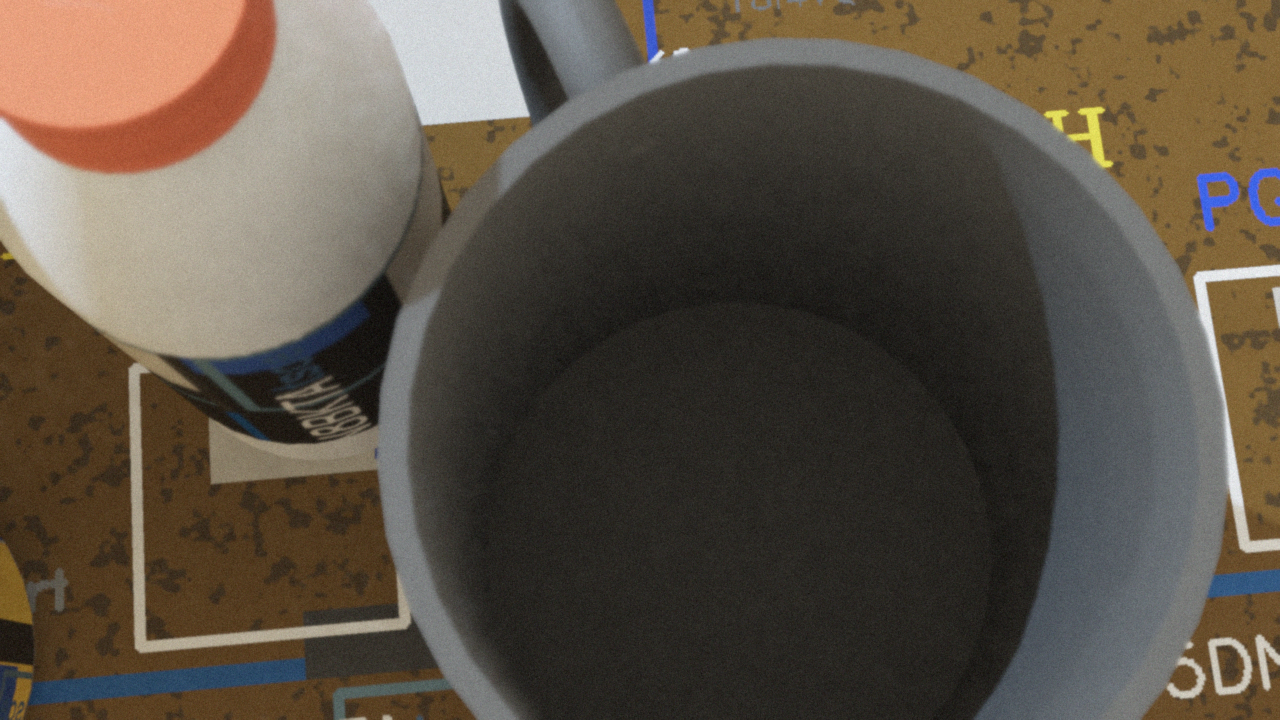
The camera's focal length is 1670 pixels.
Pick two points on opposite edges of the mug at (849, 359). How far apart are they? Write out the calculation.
True size ≈ 8.4 cm
Opposite edges: (388, 359), (1213, 359)
Size in pixels = 1213 - 388 = 825 px
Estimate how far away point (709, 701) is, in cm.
25.9
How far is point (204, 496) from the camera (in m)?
0.269
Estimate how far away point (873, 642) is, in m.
0.261
